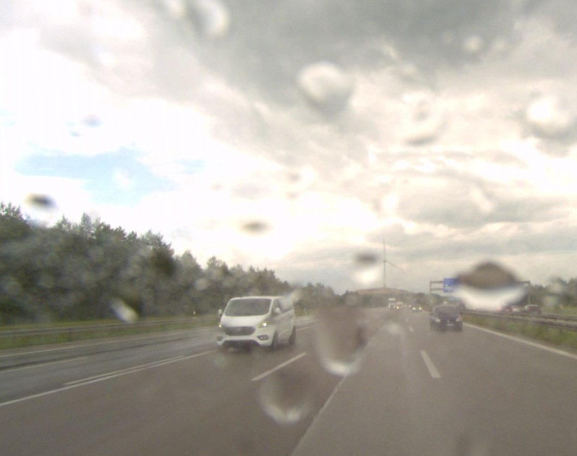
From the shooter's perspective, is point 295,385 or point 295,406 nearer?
point 295,406

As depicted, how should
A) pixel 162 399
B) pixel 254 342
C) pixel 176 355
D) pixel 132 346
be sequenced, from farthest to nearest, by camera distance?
pixel 132 346
pixel 176 355
pixel 254 342
pixel 162 399

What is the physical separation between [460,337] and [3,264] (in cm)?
3220

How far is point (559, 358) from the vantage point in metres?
12.0

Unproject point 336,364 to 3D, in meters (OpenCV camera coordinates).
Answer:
(1.38, 3.75, 13.32)

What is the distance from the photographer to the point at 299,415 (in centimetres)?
733

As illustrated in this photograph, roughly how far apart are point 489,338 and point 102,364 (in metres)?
14.7

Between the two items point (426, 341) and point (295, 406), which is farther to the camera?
point (426, 341)

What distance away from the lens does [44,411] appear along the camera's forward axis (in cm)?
903

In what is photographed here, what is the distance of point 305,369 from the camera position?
1290cm

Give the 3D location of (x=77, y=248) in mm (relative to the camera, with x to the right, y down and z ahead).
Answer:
(-17269, 2138, 47351)

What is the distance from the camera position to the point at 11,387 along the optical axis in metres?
12.3

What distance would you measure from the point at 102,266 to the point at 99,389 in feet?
119

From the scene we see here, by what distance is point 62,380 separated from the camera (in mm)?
13186

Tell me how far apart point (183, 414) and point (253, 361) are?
712 cm

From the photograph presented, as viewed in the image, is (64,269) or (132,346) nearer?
(132,346)

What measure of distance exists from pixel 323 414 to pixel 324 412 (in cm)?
34

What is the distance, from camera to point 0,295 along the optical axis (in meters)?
39.1

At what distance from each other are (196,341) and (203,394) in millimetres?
16166

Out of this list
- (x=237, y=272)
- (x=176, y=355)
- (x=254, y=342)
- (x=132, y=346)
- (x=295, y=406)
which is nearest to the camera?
(x=295, y=406)

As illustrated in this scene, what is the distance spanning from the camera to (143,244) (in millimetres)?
57413

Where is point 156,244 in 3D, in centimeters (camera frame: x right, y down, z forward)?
(-1389, 226, 6010)

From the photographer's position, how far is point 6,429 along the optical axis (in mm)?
7831
